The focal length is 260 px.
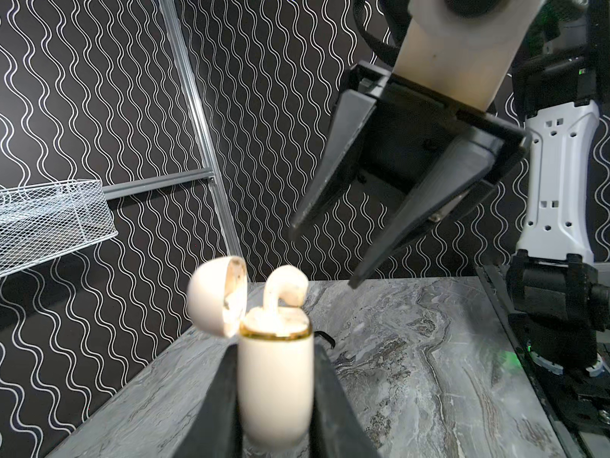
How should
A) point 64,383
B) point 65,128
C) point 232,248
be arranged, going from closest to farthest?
point 64,383 → point 65,128 → point 232,248

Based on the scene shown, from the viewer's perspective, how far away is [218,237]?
914 mm

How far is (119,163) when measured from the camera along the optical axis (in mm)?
614

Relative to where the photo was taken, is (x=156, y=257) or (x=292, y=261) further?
(x=292, y=261)

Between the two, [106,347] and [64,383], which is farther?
[106,347]

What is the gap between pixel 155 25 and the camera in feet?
2.439

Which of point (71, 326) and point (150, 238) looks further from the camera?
point (150, 238)

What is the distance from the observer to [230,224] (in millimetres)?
939

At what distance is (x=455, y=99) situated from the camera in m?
0.138

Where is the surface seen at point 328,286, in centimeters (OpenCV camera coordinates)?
(6.5, 15.5, 76.7)

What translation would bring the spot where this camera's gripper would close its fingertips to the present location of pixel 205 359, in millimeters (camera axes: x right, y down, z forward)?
(-215, 227, 473)

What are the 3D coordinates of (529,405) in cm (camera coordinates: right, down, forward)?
(27.8, 20.5, 36.4)

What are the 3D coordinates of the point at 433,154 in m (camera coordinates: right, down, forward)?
(0.069, -0.038, 0.146)

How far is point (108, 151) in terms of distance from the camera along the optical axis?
1.933 feet

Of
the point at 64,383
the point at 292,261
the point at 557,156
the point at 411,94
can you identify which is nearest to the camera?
the point at 411,94

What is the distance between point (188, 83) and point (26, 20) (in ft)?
1.349

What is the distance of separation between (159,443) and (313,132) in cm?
70.7

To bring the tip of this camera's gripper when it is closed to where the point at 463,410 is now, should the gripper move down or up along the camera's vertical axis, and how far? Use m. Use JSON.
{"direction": "down", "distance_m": 0.175}

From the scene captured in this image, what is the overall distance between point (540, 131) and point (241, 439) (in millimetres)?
483

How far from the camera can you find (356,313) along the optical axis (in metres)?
0.619

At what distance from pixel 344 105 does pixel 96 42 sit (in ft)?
2.665

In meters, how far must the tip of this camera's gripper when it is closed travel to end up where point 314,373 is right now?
0.021

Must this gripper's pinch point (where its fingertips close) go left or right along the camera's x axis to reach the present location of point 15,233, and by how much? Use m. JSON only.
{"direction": "left", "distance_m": 0.413}

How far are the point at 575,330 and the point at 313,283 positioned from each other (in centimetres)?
54.7

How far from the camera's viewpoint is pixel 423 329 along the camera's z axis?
52.6 cm

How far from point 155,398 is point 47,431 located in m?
0.192

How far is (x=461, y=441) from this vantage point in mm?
339
